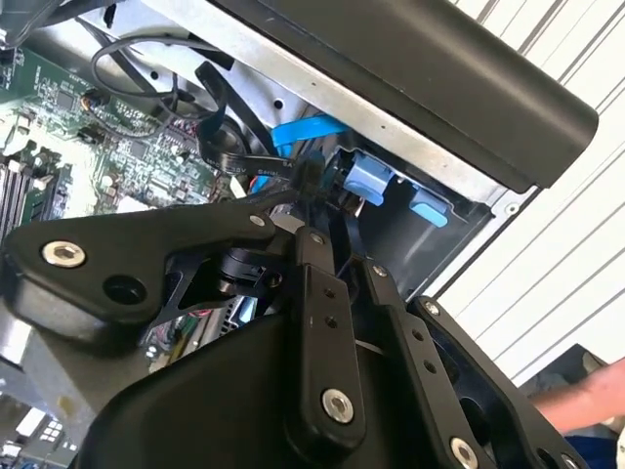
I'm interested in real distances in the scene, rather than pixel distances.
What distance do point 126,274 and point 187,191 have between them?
10.07 inches

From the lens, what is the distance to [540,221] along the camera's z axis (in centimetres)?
33.5

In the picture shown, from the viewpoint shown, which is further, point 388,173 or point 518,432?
point 388,173

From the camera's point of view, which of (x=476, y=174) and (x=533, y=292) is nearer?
(x=476, y=174)

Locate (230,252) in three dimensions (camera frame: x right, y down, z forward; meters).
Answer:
(-0.022, 0.005, 0.105)

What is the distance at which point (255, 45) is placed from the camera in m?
0.124

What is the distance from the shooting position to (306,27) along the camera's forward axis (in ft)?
0.393

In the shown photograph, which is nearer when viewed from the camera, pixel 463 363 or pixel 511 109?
pixel 463 363

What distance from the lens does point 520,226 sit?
339mm

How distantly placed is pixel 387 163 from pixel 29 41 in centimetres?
28.8

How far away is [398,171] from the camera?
0.517 feet

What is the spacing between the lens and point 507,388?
0.318 ft

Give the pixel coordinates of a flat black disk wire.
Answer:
(239, 161)

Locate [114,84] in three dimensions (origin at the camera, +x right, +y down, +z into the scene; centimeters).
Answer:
(-14.7, -11.1, 28.7)

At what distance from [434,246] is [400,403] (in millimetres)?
119

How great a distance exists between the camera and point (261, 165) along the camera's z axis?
12.7 centimetres

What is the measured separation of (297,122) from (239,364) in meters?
0.098

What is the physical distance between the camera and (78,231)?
0.076 meters
